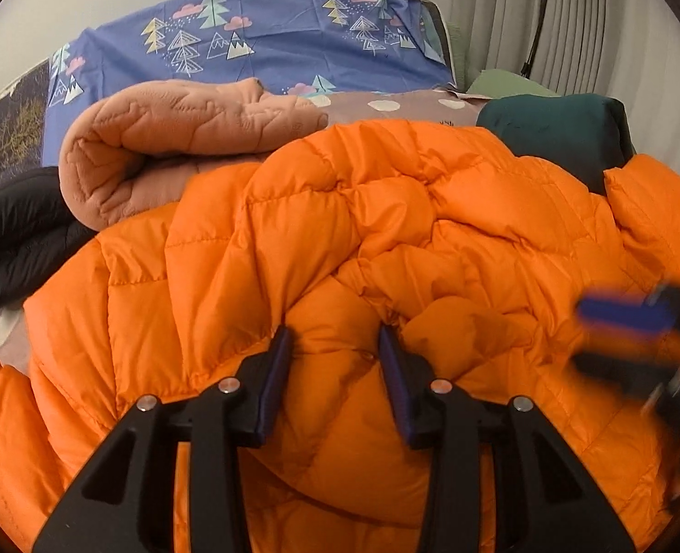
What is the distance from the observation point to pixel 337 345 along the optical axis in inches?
4.07

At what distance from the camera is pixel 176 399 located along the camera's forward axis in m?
0.086

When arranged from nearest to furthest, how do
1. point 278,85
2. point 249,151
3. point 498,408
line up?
point 498,408 < point 249,151 < point 278,85

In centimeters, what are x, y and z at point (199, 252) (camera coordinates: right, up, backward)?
(-6.0, 1.0, -10.9)

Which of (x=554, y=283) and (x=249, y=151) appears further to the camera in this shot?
(x=249, y=151)

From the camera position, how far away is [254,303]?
0.350 ft

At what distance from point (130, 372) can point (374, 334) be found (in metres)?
0.101

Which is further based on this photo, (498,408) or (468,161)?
(468,161)

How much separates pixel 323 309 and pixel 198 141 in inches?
5.42

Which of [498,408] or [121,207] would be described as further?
[121,207]

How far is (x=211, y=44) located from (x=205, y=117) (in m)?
0.787

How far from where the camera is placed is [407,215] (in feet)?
0.446

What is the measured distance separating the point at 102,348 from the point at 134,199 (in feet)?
0.321

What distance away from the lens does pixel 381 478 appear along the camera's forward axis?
73 millimetres

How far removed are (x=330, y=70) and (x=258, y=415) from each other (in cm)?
95.7

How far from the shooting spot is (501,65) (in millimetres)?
860

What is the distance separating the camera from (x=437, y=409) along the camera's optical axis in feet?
0.233

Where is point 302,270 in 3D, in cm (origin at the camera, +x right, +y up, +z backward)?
(-1.6, 0.3, -11.6)

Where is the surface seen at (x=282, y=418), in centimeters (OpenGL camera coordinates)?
(-1.9, -4.8, -8.5)

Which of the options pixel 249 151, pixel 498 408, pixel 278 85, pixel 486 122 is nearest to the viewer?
pixel 498 408

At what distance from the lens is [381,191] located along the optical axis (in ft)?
0.459

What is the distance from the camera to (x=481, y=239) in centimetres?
13.2

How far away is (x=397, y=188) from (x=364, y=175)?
19 mm
